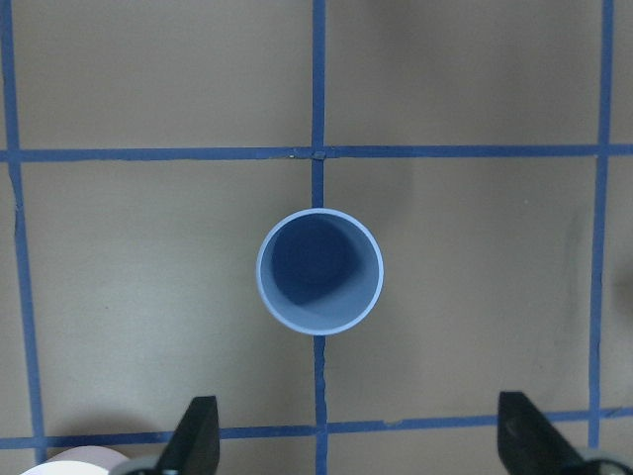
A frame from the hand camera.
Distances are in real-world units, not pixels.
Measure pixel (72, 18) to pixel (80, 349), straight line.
267 mm.
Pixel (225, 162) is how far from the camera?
375 mm.
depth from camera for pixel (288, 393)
393 mm.
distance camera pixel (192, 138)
372 mm.
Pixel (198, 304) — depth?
383 mm.
